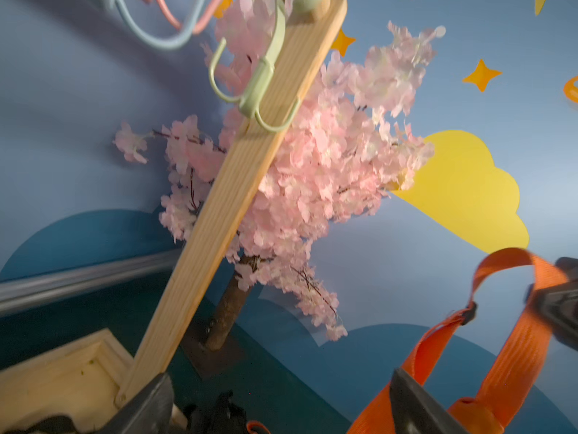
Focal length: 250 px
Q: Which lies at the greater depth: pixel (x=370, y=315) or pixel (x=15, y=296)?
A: pixel (x=370, y=315)
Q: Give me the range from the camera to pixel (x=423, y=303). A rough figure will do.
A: 59 cm
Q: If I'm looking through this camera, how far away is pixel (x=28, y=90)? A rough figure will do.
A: 29 cm
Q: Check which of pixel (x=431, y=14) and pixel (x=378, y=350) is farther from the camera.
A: pixel (x=378, y=350)
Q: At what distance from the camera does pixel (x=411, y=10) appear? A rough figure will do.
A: 56 cm
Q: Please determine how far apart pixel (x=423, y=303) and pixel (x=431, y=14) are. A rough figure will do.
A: 59 cm
